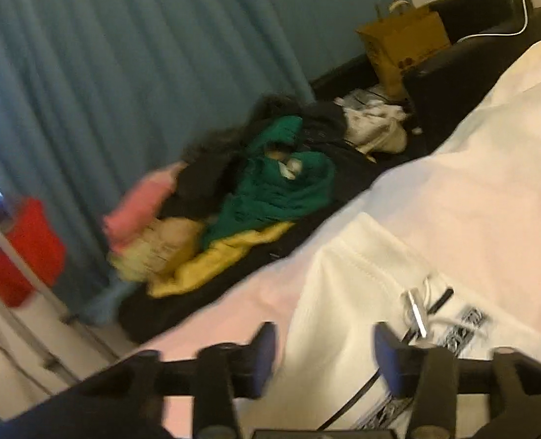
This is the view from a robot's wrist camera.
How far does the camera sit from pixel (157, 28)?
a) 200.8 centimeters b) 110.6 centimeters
b
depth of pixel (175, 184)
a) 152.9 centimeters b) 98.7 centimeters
b
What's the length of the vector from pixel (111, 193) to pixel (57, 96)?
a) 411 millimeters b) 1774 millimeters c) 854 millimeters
a
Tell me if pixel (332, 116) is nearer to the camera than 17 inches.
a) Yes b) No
b
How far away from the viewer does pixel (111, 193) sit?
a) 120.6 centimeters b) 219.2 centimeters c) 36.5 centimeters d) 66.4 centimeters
a
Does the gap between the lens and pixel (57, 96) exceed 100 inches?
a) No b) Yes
a
